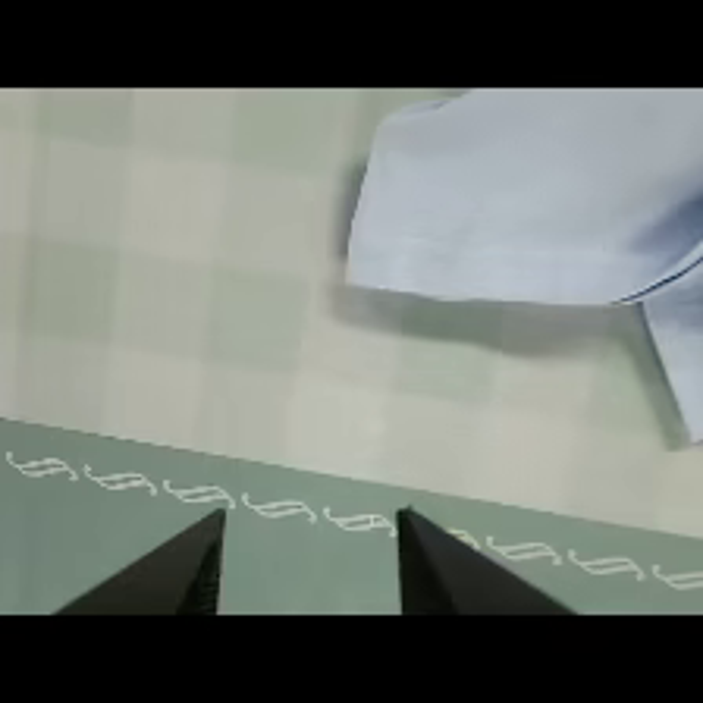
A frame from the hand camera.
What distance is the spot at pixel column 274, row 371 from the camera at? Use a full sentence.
Along the camera's viewing axis, the spot at pixel column 274, row 371 is 0.299 meters out.
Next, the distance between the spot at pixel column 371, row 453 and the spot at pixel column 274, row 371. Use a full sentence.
The vector from the spot at pixel column 371, row 453 to the spot at pixel column 274, row 371 has a length of 0.053 meters.
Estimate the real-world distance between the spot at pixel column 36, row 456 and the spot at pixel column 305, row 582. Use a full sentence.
A straight line from the spot at pixel column 36, row 456 to the spot at pixel column 305, row 582 would be 0.130 meters long.
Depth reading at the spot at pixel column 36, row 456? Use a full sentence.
The range from the camera to the spot at pixel column 36, row 456 is 0.315 meters.
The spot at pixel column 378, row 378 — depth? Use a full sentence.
The image puts the spot at pixel column 378, row 378 at a depth of 0.296 meters.
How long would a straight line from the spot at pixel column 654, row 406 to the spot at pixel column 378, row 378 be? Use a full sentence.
The segment joining the spot at pixel column 654, row 406 and the spot at pixel column 378, row 378 has a length of 0.112 meters.
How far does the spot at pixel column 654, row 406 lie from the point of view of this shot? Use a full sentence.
The spot at pixel column 654, row 406 lies at roughly 0.291 meters from the camera.
